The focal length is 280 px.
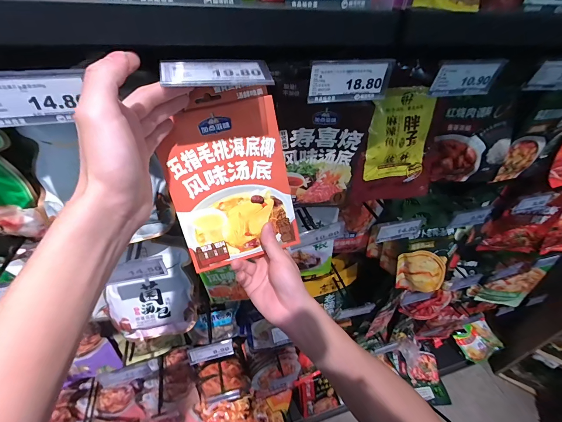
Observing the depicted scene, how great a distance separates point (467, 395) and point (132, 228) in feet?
6.601

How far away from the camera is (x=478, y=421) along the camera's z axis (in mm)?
1467

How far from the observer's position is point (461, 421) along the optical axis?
1463 millimetres

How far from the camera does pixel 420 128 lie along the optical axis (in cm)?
51.4

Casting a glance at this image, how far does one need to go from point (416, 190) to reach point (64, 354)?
0.603m

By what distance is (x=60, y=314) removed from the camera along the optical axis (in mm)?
174

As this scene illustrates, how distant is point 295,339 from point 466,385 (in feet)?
6.101

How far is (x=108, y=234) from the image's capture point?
0.191m

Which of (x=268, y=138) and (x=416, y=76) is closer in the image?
(x=268, y=138)

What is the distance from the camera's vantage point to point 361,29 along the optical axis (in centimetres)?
33.1

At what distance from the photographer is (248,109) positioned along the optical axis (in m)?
0.322

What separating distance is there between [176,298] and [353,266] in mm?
555

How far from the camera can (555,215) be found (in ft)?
2.947

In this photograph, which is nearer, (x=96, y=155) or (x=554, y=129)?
(x=96, y=155)

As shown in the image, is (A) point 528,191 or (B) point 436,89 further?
(A) point 528,191

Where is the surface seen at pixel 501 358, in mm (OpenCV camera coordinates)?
(1307, 872, 1667)

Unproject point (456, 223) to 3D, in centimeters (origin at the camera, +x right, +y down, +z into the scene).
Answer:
(38.3, 2.8, 61.5)

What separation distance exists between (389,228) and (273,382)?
29.70 inches

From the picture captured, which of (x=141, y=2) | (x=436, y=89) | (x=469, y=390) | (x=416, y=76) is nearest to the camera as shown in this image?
(x=141, y=2)

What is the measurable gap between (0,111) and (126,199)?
0.563 ft

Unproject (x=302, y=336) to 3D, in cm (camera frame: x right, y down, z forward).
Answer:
(2.6, 15.4, 34.7)

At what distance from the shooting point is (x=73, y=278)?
0.582 ft

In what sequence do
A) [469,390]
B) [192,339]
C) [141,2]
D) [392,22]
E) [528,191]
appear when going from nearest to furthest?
[141,2], [392,22], [528,191], [192,339], [469,390]
